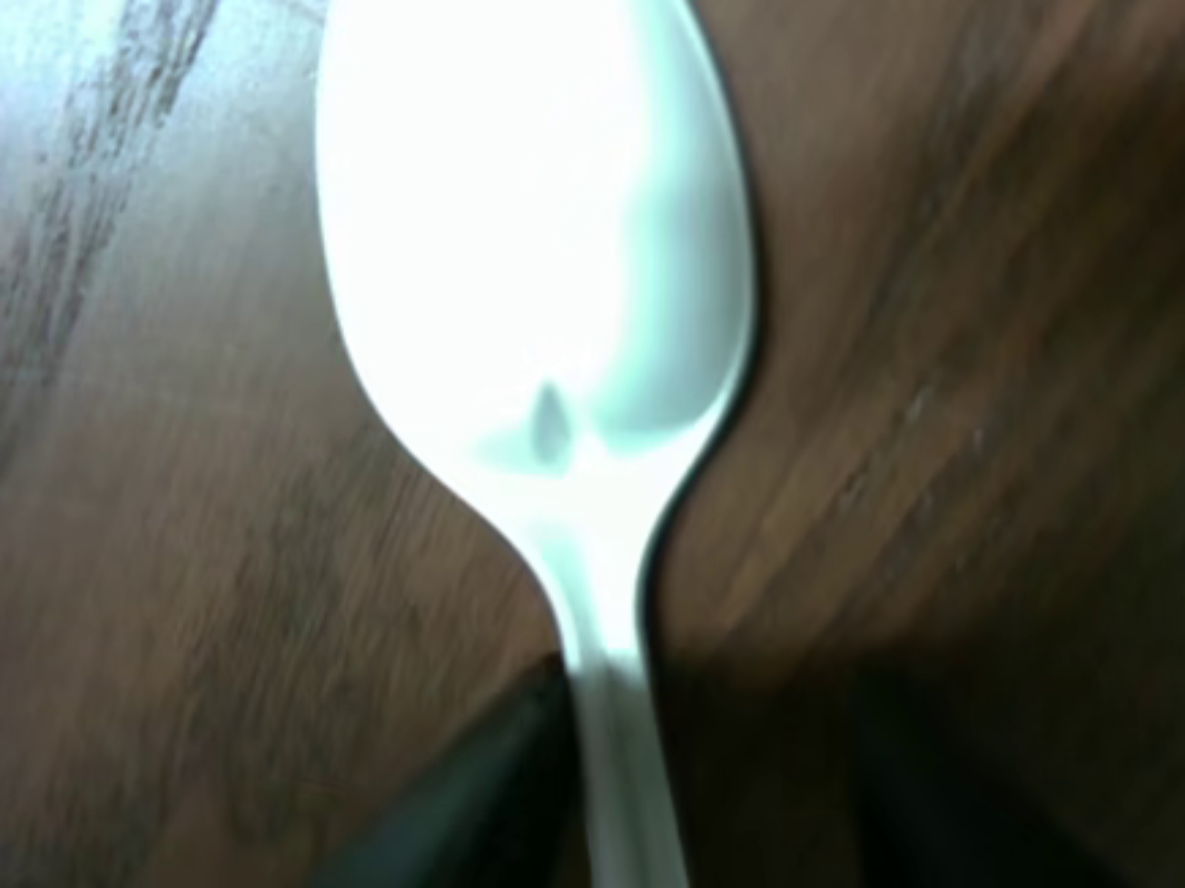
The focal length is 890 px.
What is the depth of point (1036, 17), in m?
0.08
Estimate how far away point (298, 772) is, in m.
0.10
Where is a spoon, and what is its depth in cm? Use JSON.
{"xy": [535, 205], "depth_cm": 7.7}
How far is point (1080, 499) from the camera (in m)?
0.09
